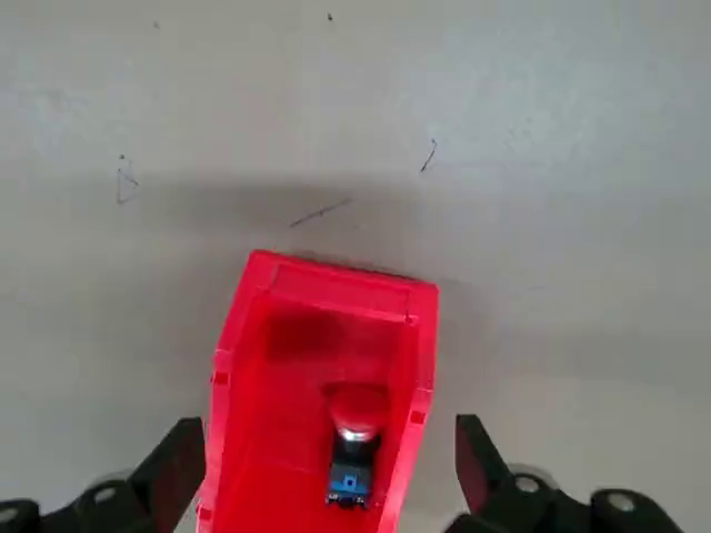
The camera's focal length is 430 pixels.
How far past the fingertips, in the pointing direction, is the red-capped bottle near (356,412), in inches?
roughly 4.3 inches

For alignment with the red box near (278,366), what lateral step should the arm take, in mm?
left by 45 millimetres

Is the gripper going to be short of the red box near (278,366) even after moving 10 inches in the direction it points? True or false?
false

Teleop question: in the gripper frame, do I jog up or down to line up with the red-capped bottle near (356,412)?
down

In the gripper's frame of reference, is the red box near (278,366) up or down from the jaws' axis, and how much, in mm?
down by 27 millimetres

